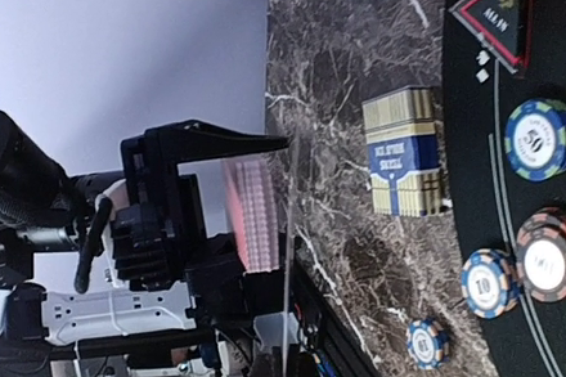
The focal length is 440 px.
- the blue-and-cream box @ (399, 119) end-to-end length: 3.5 inches.
- depth reading for the blue-and-cream box @ (399, 119): 12.0 inches.
